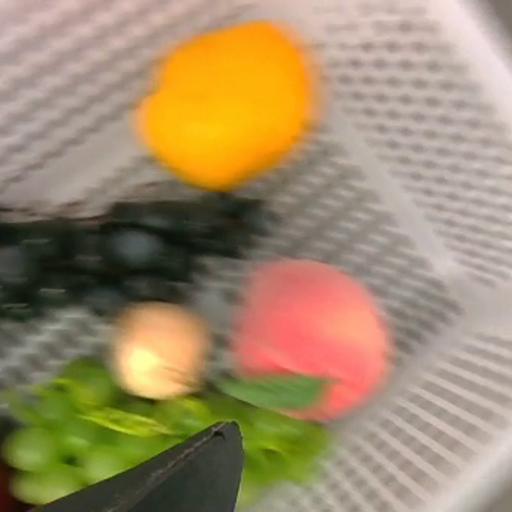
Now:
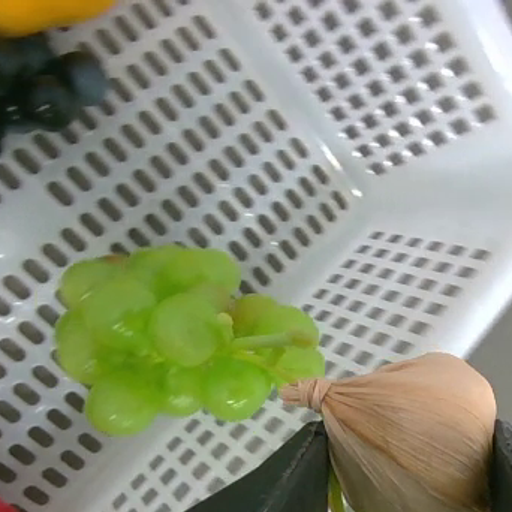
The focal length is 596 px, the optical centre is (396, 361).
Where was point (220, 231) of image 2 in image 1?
hidden
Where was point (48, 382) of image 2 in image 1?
hidden
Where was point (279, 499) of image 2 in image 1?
on the gripper
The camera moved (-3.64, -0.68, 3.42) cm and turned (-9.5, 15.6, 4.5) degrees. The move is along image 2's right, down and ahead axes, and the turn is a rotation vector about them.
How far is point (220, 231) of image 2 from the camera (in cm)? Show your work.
Match in image 1: hidden, so can't triangulate
Estimated depth ≈ 27.2 cm
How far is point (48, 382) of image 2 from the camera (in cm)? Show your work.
Match in image 1: hidden, so can't triangulate
Estimated depth ≈ 24.4 cm
